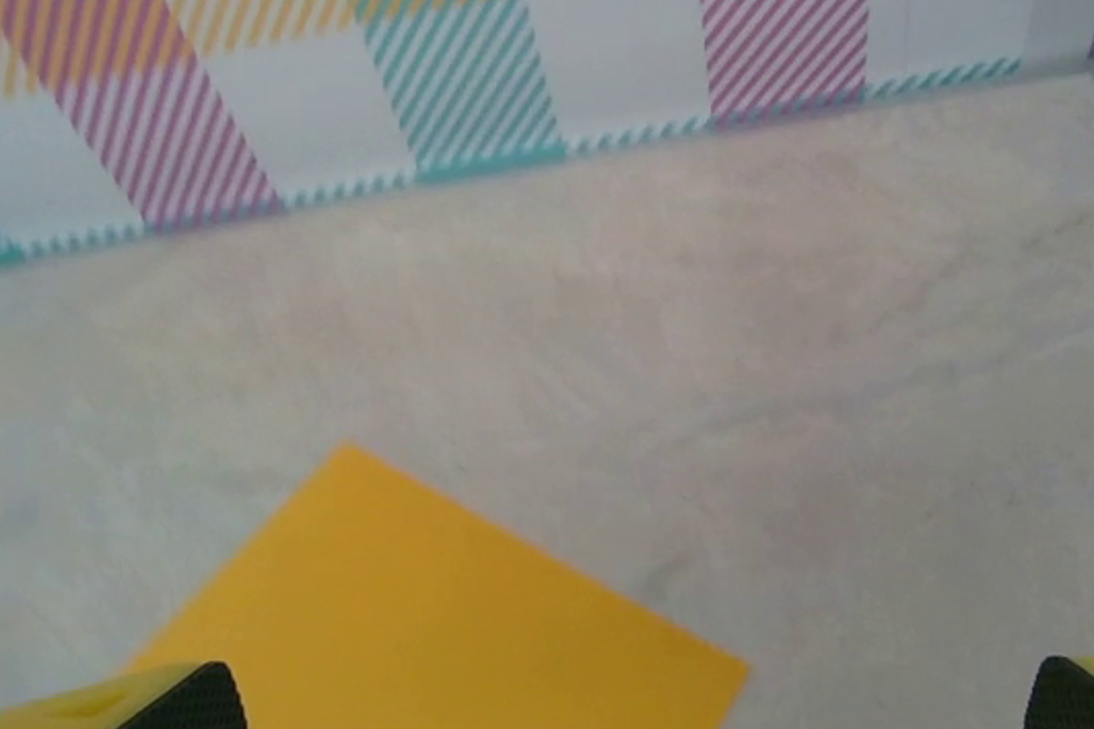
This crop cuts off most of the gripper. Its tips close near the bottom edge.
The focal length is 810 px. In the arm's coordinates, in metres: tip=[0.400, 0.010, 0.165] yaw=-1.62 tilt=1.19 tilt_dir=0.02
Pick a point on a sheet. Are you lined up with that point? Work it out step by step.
Sheet: at (427, 690)
Where the gripper would land if it went straight down: below the picture
Offset right in the picture: about -0.092 m
Offset up in the picture: about 0.067 m
Picture right, in the arm's axes = (cos(yaw), sin(yaw)) = (cos(-1.62), sin(-1.62)) = (-0.049, -0.999)
Picture up, in the arm's axes = (-sin(yaw), cos(yaw)) = (0.999, -0.049)
Move = offset right * picture right + offset up * picture up = -0.092 * (-0.049, -0.999) + 0.067 * (0.999, -0.049) = (0.071, 0.089) m
Goal = tip + move = (0.400, 0.010) + (0.071, 0.089) = (0.471, 0.099) m
Distance to move = sqrt(0.071^2 + 0.089^2) = 0.114 m
Lined up (within 0.02 m)? 0.114 >= 0.02, so no
